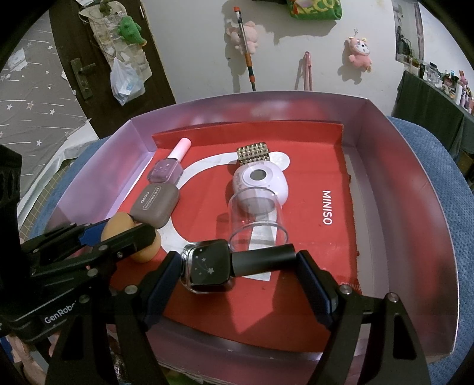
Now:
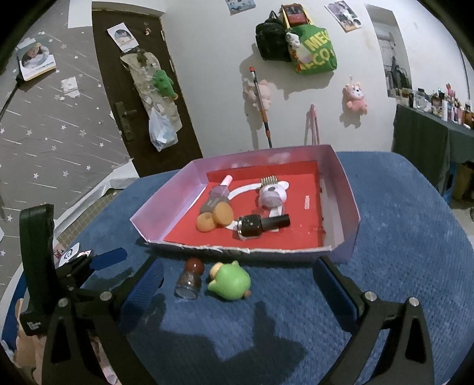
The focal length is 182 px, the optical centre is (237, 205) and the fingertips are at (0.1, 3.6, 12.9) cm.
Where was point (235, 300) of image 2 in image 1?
out of view
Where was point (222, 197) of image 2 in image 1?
[166, 185]
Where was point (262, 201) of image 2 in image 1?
[239, 204]
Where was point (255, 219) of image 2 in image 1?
[219, 259]
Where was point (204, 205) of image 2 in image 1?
[137, 203]
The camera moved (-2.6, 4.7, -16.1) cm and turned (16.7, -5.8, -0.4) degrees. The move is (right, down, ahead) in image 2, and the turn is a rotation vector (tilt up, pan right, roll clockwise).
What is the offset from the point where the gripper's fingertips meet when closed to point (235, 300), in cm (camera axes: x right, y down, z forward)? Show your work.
Match in image 1: out of view, so can't triangulate
Depth ≈ 18.7 cm
Right of the camera ≈ -0.2 cm
Down from the camera ≈ 10.7 cm
Offset = (right, down, depth) − fingertips = (-0.2, 10.7, 18.7) − (0.1, 3.6, 12.9) = (-0.3, 7.1, 5.8) cm
Would the fingertips close on that exact spot? no
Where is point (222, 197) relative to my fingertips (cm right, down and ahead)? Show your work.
Match in image 1: (166, 185)
Lens distortion: small
With the camera's turn undone = (166, 185) rotated by (-16.7, 5.8, 0.4) degrees = (186, 238)
Parallax in y = 238 − 197 = 41 px
Pixels from centre = 238 − 205 = 33 px
Depth = (focal length × move down − pixels from centre × move ahead) ÷ parallax = (182 × 4.7 − 33 × (-16.1)) ÷ 41 = (855.4 − (-531.3)) ÷ 41 = 1386.7 ÷ 41 = 33.8 cm
Right of the camera = (x − centre x) × depth ÷ focal length = (222 − 237) × 33.8 ÷ 182 = -2.8 cm
Down from the camera = (y − centre y) × depth ÷ focal length = (197 − 205) × 33.8 ÷ 182 = -1.5 cm
Offset = (right, down, depth) − fingertips = (-2.8, -1.5, 33.8) − (0.1, 3.6, 12.9) = (-2.9, -5.1, 20.9) cm
Would the fingertips close on that exact spot? no
